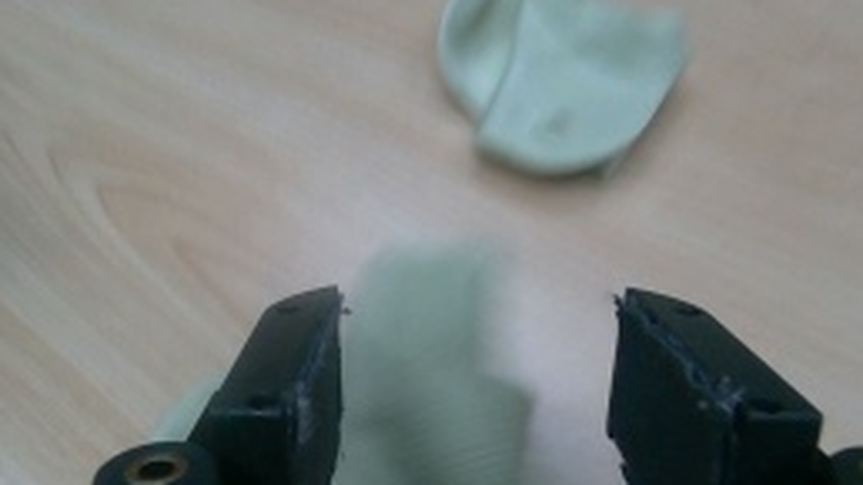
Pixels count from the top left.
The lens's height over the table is sixteen centimetres.
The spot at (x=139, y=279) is zero centimetres above the table.
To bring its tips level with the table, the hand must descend seven centimetres.
